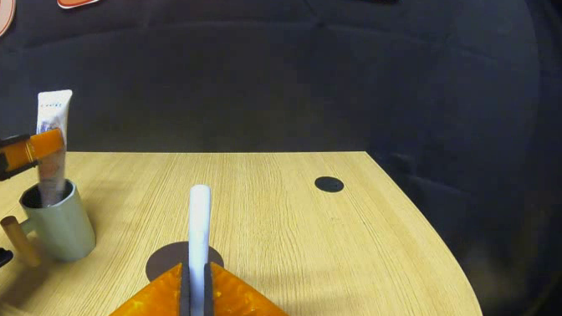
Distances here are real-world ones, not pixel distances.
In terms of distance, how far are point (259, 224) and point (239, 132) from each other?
0.755ft

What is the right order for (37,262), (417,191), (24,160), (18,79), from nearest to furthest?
(24,160)
(37,262)
(18,79)
(417,191)

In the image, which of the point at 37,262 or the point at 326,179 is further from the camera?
the point at 326,179

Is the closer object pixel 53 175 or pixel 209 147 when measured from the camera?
pixel 53 175

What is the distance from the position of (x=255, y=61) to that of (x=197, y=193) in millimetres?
342

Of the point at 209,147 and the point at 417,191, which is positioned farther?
the point at 417,191

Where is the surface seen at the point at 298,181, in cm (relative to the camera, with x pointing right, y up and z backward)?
(2.9, -4.3, -43.8)

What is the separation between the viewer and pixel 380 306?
22.2cm

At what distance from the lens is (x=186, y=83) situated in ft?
1.416

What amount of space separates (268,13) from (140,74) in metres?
0.256

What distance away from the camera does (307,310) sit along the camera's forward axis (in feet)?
0.721

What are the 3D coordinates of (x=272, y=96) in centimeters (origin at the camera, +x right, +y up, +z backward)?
(-1.2, 12.1, -46.3)

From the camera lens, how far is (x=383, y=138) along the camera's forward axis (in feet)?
1.738

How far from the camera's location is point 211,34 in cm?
38.6

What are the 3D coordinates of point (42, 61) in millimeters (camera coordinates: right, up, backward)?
(-466, 234, -351)

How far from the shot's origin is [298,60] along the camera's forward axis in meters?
0.426

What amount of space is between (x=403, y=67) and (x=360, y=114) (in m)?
0.137

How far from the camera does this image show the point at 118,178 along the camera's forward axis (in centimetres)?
40.2

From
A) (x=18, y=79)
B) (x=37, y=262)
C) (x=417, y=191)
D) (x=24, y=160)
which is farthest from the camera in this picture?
(x=417, y=191)

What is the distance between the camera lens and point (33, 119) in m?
0.423

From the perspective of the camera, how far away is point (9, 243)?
8.01 inches

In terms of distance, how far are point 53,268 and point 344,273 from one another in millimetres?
329

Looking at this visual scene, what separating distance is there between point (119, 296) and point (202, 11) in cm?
46.0
